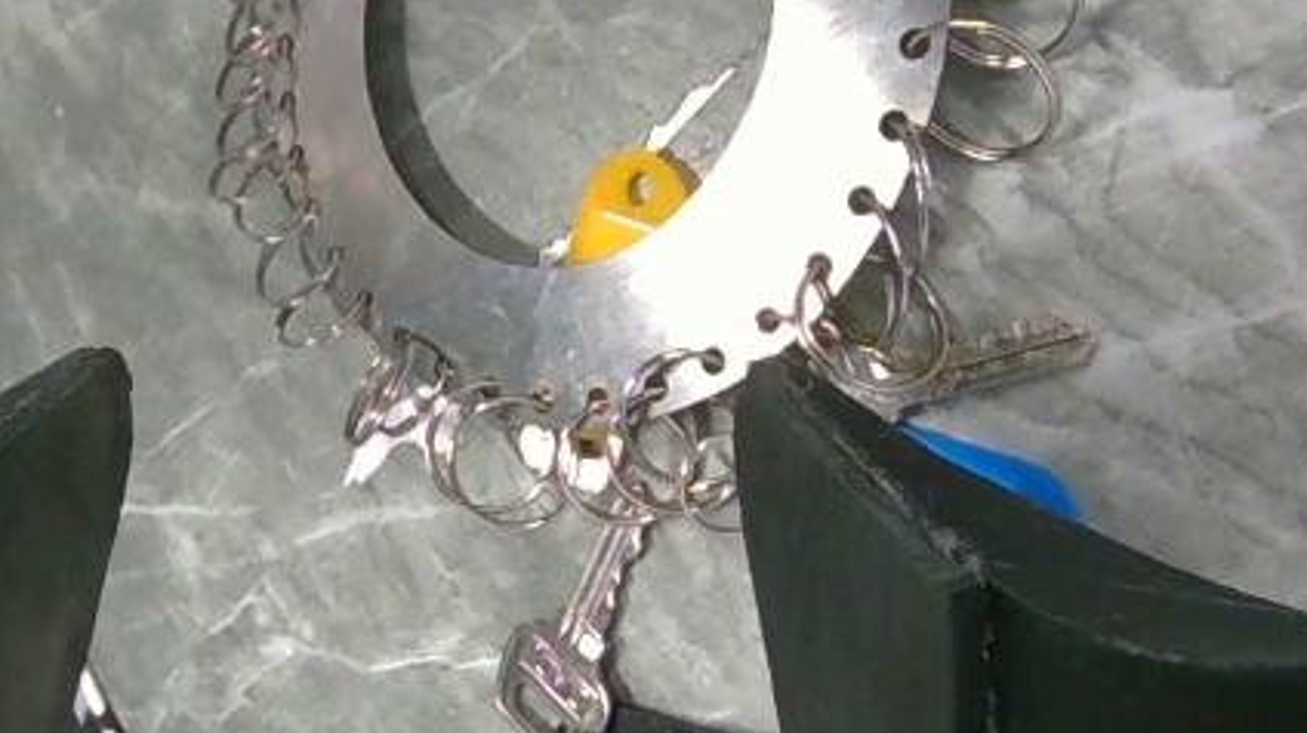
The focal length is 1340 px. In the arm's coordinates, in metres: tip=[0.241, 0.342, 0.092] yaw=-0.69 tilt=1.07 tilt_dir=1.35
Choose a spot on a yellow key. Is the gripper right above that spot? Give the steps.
Yellow key: pixel (636, 195)
Where the gripper would land: (774, 343)
Error right in the picture ≈ -0.025 m
Error up in the picture ≈ 0.024 m
Picture right, in the arm's axes = (cos(yaw), sin(yaw)) = (cos(-0.69), sin(-0.69)) = (0.771, -0.637)
Picture up, in the arm's axes = (-sin(yaw), cos(yaw)) = (0.637, 0.771)
Move = error right × picture right + error up × picture up = -0.025 × (0.771, -0.637) + 0.024 × (0.637, 0.771) = (-0.004, 0.034) m
New position = tip + move = (0.241, 0.342) + (-0.004, 0.034) = (0.237, 0.376) m
Distance to move = √((-0.004)² + 0.034²) = 0.034 m
Lined up (within 0.02 m)? 0.034 ≥ 0.02, so no
